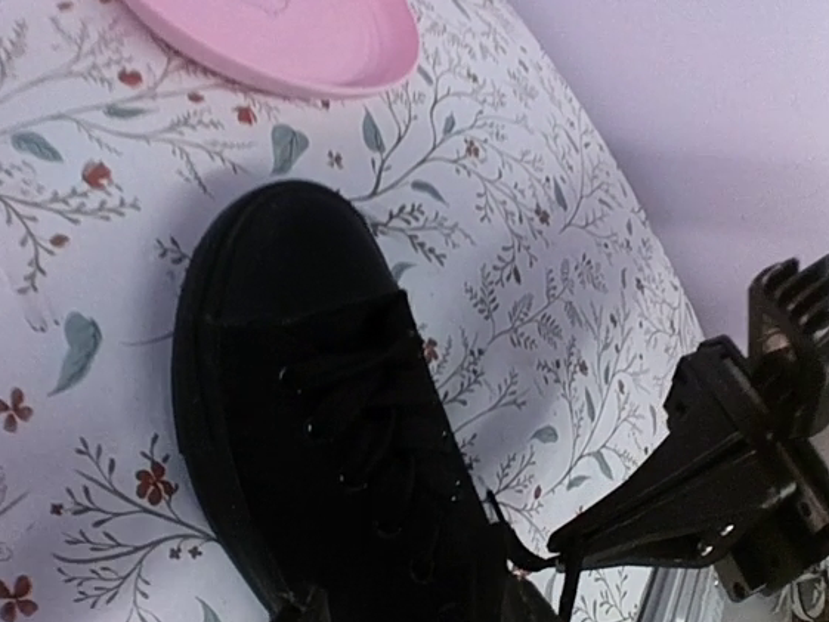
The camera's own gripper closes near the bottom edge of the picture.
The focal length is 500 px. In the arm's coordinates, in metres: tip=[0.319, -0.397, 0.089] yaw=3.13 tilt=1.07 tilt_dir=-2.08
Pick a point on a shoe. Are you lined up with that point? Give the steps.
Shoe: pixel (328, 473)
Going straight down, the gripper lands at: (266, 583)
Error right in the picture ≈ 0.003 m
Error up in the picture ≈ 0.033 m
Picture right, in the arm's axes = (cos(yaw), sin(yaw)) = (cos(3.13), sin(3.13)) = (-1.000, 0.012)
Picture up, in the arm's axes = (-sin(yaw), cos(yaw)) = (-0.012, -1.000)
Move = error right × picture right + error up × picture up = 0.003 × (-1.000, 0.012) + 0.033 × (-0.012, -1.000) = (-0.003, -0.033) m
New position = tip + move = (0.319, -0.397) + (-0.003, -0.033) = (0.316, -0.430) m
Length of the move = √((-0.003)² + (-0.033)²) = 0.033 m
Lined up (within 0.02 m)? 0.033 ≥ 0.02, so no
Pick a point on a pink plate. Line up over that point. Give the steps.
Pink plate: pixel (287, 48)
Going straight down, the gripper lands at: (266, 583)
Error right in the picture ≈ -0.031 m, ignoring height (the point only appears right of the landing spot because of the viewpoint)
Error up in the picture ≈ 0.244 m
Picture right, in the arm's axes = (cos(yaw), sin(yaw)) = (cos(3.13), sin(3.13)) = (-1.000, 0.012)
Picture up, in the arm's axes = (-sin(yaw), cos(yaw)) = (-0.012, -1.000)
Move = error right × picture right + error up × picture up = -0.031 × (-1.000, 0.012) + 0.244 × (-0.012, -1.000) = (0.028, -0.244) m
New position = tip + move = (0.319, -0.397) + (0.028, -0.244) = (0.347, -0.641) m
Length of the move = √(0.028² + (-0.244)²) = 0.246 m
Already lined up (within 0.02 m)? 0.246 ≥ 0.02, so no
